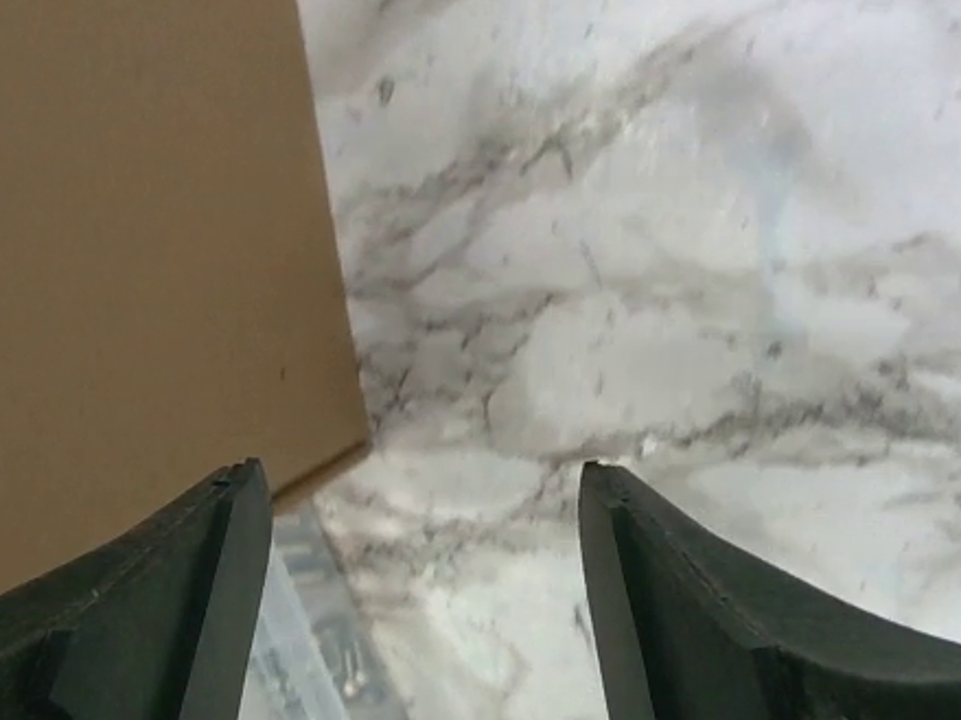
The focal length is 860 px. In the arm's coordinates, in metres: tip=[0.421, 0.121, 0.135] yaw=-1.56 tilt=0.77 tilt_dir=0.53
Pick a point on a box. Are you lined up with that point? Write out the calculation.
Box: pixel (44, 292)
Going straight down, the gripper lands at: (609, 357)
Gap right in the picture ~ -0.093 m
Gap up in the picture ~ 0.030 m
Picture right, in the arm's axes = (cos(yaw), sin(yaw)) = (cos(-1.56), sin(-1.56)) = (0.011, -1.000)
Picture up, in the arm's axes = (-sin(yaw), cos(yaw)) = (1.000, 0.011)
Move = gap right * picture right + gap up * picture up = -0.093 * (0.011, -1.000) + 0.030 * (1.000, 0.011) = (0.029, 0.093) m
New position = tip + move = (0.421, 0.121) + (0.029, 0.093) = (0.450, 0.214) m
Distance to move = sqrt(0.029**2 + 0.093**2) = 0.097 m
Lined up (within 0.02 m)? 0.097 >= 0.02, so no
